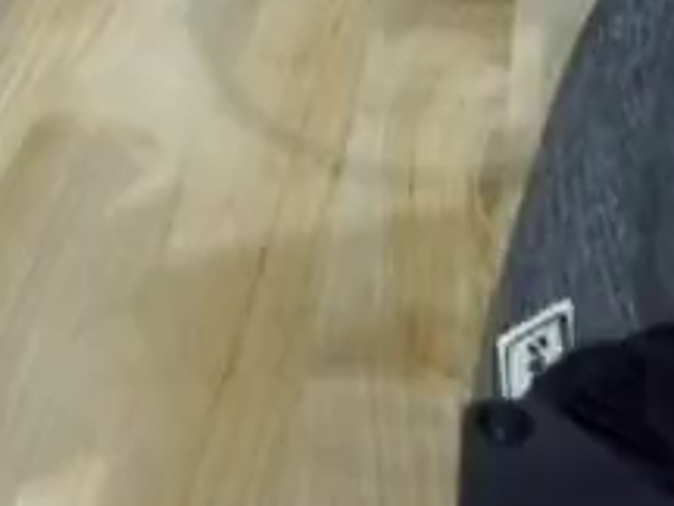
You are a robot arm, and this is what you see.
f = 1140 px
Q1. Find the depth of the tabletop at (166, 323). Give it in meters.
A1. 0.294 m

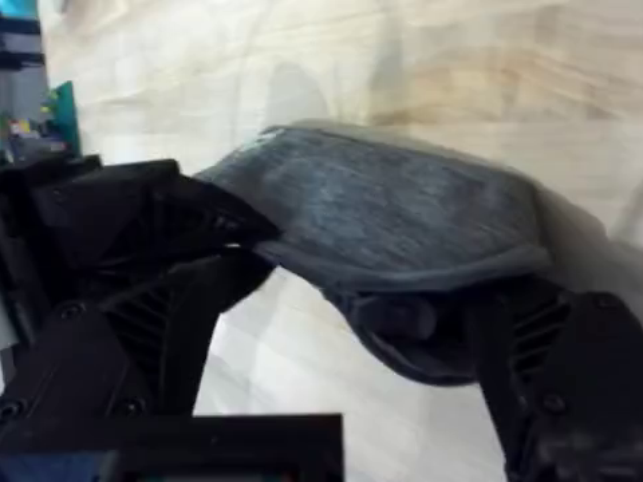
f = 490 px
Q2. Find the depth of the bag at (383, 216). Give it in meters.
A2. 0.202 m

